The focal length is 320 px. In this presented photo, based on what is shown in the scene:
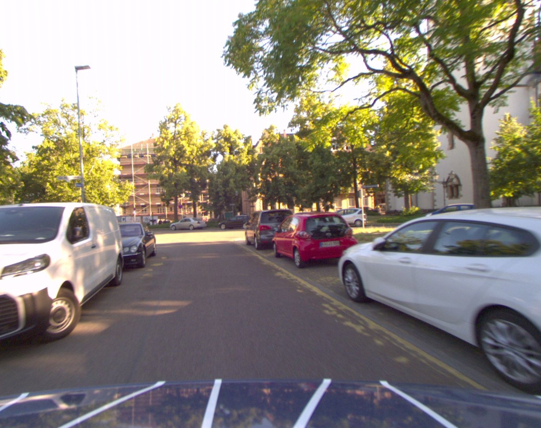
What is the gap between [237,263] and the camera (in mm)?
10923

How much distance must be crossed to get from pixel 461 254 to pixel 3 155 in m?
18.1

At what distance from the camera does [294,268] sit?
367 inches

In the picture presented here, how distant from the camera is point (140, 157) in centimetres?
6186

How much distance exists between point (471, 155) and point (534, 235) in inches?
445

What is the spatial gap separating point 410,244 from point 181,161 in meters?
43.6

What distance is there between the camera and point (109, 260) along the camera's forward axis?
6.18 meters

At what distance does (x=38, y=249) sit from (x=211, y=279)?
4838mm

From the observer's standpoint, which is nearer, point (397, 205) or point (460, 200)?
point (460, 200)

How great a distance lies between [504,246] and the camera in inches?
128

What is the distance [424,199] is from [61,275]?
42.3 metres

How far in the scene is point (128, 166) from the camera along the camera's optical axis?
61148mm

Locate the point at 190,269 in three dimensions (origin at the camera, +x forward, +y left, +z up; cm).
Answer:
(975, 258, -173)

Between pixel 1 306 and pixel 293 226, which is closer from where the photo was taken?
pixel 1 306

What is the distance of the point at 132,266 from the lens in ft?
28.6

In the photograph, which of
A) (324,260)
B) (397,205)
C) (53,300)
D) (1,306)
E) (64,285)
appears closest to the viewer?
(1,306)

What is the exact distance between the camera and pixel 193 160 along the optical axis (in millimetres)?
44291

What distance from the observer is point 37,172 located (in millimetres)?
22786

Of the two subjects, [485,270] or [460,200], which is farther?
[460,200]

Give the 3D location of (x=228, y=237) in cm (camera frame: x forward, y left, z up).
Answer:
(2346, 329, -172)

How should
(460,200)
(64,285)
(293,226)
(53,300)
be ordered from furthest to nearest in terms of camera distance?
(460,200), (293,226), (64,285), (53,300)

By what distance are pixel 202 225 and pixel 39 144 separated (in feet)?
60.7

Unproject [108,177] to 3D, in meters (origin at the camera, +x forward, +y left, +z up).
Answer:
(24.42, 13.32, 2.99)
